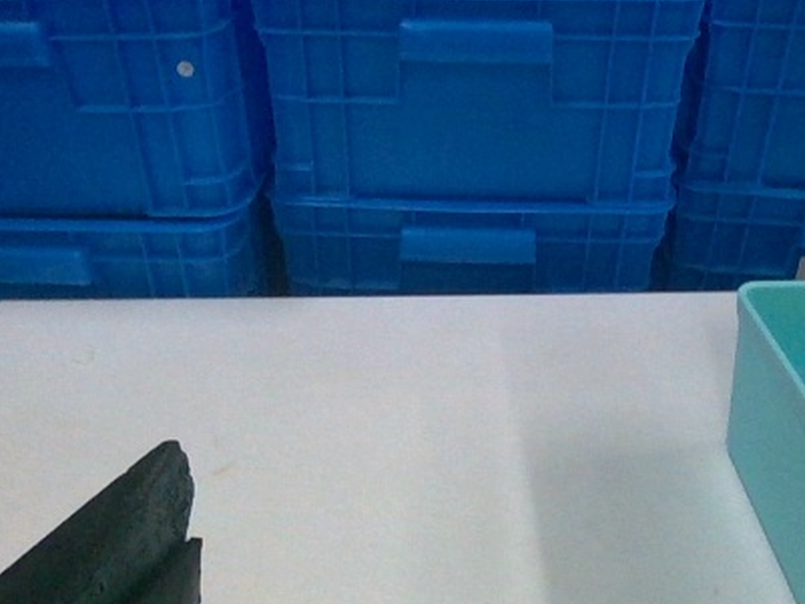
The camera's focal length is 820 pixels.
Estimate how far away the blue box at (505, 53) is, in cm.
56.7
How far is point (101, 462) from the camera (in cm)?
45.6
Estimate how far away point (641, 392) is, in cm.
50.5
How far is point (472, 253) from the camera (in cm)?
62.2
